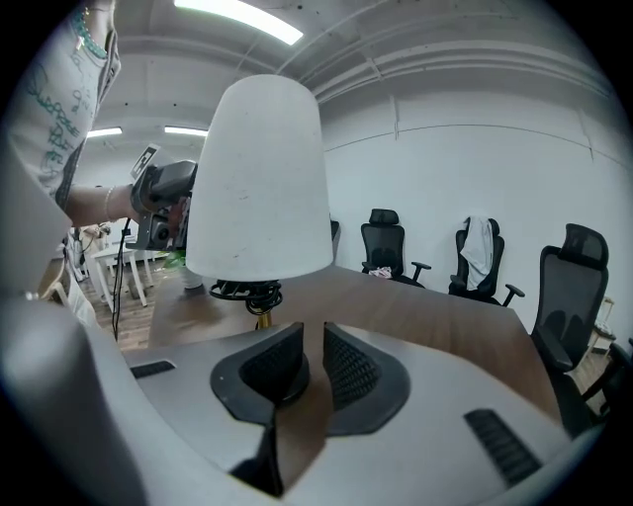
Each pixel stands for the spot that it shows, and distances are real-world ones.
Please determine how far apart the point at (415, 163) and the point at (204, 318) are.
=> 213.6 centimeters.
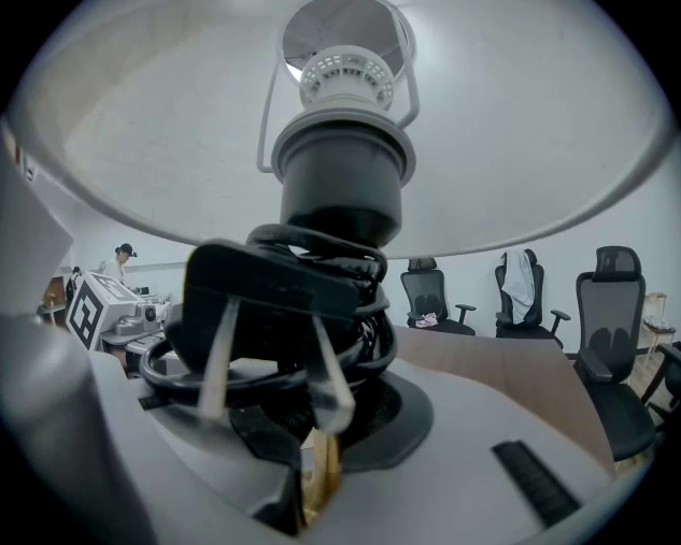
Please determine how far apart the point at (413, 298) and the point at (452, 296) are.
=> 49.1 centimeters.
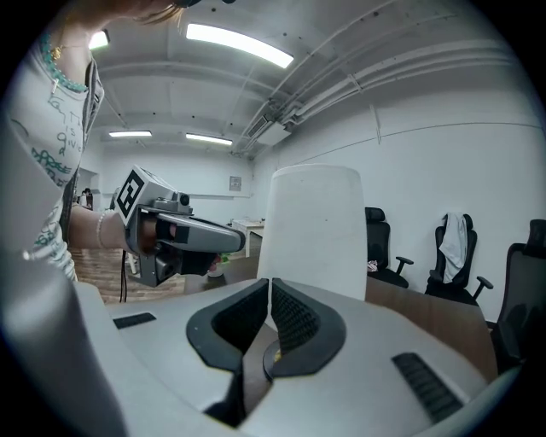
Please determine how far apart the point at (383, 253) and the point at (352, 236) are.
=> 178.6 centimeters.
